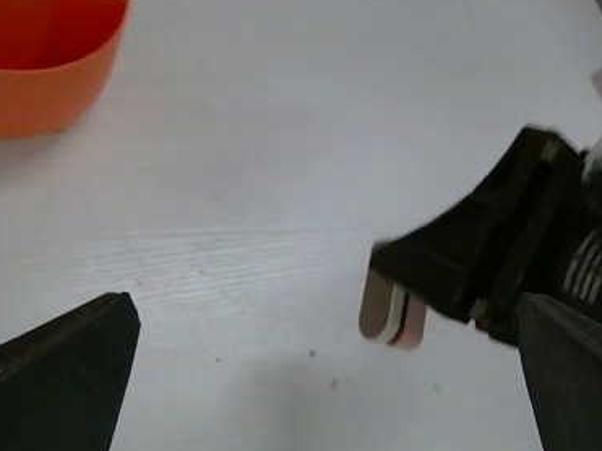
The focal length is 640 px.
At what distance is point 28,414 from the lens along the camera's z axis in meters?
0.104

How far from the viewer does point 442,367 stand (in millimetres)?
500

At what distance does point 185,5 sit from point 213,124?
0.115m

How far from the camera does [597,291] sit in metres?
0.256

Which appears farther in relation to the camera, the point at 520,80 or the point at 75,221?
the point at 520,80

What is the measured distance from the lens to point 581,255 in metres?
0.264

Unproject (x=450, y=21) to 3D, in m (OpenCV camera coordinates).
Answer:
(0.164, -0.223, 0.688)

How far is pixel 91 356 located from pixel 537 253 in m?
0.204

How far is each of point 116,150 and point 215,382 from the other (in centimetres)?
17.8

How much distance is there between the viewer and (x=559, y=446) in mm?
117

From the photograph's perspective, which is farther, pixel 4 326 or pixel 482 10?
pixel 482 10

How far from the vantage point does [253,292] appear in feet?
1.513

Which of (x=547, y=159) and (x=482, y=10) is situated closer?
(x=547, y=159)

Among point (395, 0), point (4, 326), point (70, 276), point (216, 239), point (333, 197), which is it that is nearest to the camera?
point (4, 326)

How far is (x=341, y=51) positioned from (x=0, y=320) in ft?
1.227

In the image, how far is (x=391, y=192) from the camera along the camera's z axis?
1.817ft

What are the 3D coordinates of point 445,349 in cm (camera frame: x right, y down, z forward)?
(11.8, 10.1, 50.9)

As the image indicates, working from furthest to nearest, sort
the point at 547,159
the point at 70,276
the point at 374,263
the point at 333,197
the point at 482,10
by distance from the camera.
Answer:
the point at 482,10
the point at 333,197
the point at 70,276
the point at 374,263
the point at 547,159

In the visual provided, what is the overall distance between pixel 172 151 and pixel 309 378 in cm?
19.4

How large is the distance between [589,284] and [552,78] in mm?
537

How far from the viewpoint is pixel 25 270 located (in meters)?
0.405

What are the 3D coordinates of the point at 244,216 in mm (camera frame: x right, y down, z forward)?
(-42, -7, 483)

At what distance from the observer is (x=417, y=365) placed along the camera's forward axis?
491 mm
